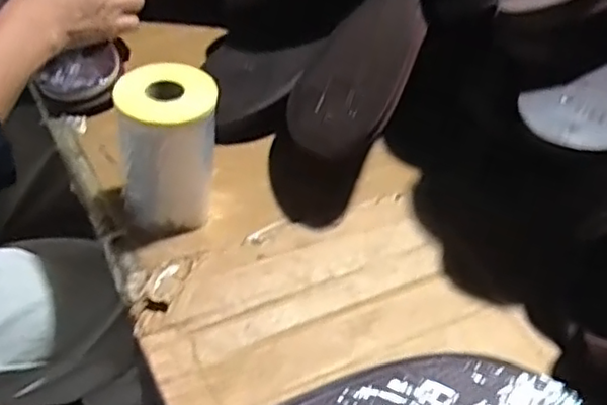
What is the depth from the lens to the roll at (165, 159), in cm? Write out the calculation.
Opposite edges: (165, 62), (165, 234)
Physical span across the line of sight ≈ 12.4 cm
Span in pixels = 234 − 62 = 172 px
Focal length ≈ 650 px
Distance = focal length × physical span / span in pixels = 650 × 12.4 / 172 = 46.9 cm
